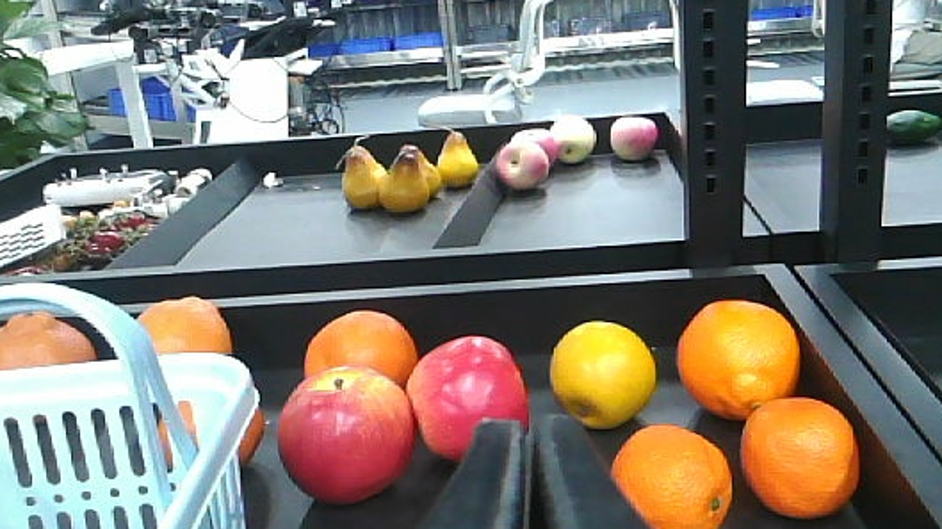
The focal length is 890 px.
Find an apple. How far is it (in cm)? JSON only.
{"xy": [344, 433], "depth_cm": 58.4}
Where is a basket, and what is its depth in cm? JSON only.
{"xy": [68, 488], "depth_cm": 51.9}
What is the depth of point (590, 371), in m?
0.668
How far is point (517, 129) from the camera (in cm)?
169.7
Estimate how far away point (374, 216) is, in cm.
137.7
